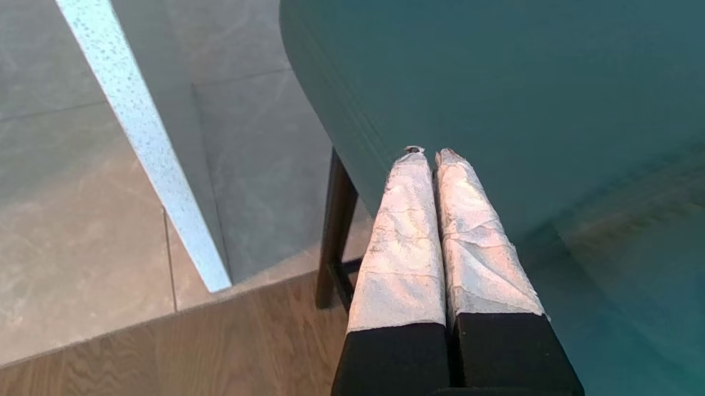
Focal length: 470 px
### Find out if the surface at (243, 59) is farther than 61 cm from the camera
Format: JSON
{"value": true}

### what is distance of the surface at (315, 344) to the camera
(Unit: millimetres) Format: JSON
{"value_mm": 790}

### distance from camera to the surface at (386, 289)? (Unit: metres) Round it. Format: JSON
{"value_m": 0.09}

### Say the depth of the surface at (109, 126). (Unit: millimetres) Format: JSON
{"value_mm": 1116}

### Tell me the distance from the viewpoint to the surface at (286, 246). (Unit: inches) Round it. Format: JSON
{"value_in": 36}

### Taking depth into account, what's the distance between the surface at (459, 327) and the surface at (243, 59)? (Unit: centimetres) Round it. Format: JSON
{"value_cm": 128}

